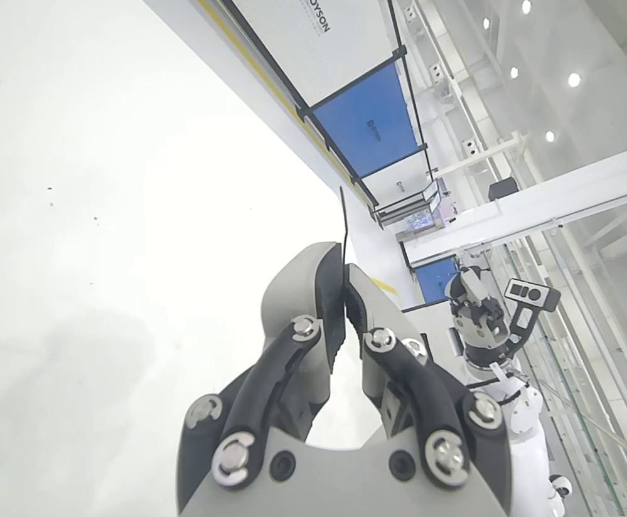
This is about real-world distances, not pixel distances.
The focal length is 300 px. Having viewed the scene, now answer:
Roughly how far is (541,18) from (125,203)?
5.62 meters

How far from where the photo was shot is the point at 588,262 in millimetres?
3994

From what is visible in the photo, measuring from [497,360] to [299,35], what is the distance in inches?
94.66

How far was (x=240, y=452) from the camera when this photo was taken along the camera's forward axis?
0.218ft

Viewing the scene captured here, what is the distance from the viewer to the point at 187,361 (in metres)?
0.25

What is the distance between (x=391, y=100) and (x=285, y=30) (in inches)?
40.25

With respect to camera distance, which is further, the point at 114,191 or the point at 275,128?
the point at 275,128

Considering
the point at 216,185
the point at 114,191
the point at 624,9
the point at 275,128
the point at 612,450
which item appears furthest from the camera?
the point at 612,450

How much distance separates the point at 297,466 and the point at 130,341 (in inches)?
7.79

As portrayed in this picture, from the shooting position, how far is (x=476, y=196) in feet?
15.72

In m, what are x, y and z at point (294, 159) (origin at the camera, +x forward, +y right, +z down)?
(0.610, -0.038, -0.210)

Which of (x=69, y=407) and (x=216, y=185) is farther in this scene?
(x=216, y=185)

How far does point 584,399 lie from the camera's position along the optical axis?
4.21 metres

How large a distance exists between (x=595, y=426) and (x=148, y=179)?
6.58 meters

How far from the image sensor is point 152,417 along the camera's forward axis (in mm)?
210

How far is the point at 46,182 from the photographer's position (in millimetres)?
206

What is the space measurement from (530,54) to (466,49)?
54.96 inches

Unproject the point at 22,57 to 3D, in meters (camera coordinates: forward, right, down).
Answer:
(0.218, -0.204, -0.142)

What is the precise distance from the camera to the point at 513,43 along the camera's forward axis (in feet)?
13.71

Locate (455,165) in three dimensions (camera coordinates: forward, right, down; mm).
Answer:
(4386, 2318, -1519)

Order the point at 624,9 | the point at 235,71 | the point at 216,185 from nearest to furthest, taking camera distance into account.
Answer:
1. the point at 216,185
2. the point at 235,71
3. the point at 624,9

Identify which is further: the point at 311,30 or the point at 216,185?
the point at 311,30

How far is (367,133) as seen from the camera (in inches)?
110.50
